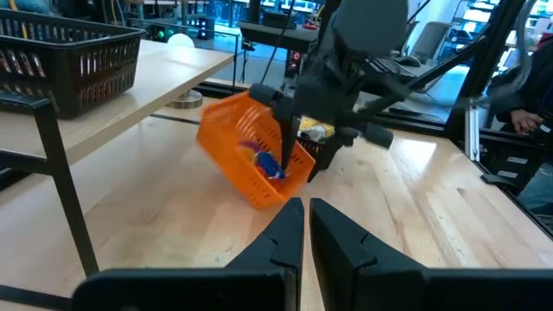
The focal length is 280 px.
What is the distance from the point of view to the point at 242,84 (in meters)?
0.817

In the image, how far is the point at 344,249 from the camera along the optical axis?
6.7 centimetres

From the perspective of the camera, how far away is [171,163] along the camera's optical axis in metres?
0.438

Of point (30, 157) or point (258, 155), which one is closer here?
point (30, 157)

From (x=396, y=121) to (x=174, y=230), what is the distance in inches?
24.00

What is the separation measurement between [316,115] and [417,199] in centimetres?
25.8

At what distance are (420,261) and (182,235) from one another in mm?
281

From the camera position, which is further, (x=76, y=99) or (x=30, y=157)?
(x=76, y=99)

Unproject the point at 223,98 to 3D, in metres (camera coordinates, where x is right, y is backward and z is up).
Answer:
(-0.146, -0.737, 0.159)

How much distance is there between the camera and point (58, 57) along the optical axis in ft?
0.560

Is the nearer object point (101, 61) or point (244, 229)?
point (101, 61)

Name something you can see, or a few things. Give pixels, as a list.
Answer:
- orange bin (238,142)

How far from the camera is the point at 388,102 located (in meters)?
0.725

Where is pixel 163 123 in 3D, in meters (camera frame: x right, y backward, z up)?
(-0.230, -0.559, 0.069)

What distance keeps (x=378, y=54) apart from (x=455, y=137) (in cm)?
57.2

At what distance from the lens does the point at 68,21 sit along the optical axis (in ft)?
0.837

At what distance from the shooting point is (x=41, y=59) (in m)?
0.171

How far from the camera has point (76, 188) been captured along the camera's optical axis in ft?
1.179
